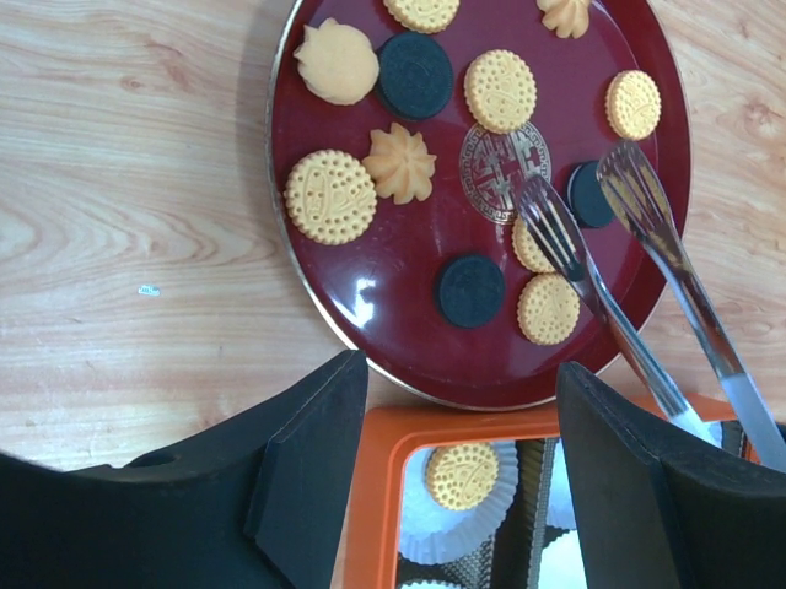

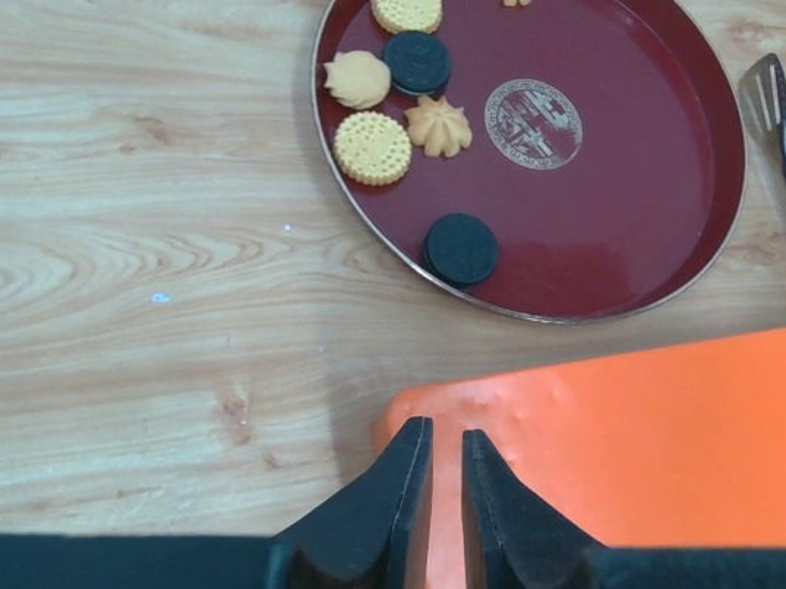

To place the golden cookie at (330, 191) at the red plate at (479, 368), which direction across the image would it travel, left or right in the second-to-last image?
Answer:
Right.
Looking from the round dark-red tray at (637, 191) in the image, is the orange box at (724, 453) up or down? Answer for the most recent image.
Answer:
Down.
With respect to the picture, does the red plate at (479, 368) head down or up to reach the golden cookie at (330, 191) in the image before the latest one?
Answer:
Up.
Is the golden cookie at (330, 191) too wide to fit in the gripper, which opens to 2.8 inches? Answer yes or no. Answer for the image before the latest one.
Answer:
No.
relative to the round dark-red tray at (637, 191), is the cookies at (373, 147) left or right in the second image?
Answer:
Left.
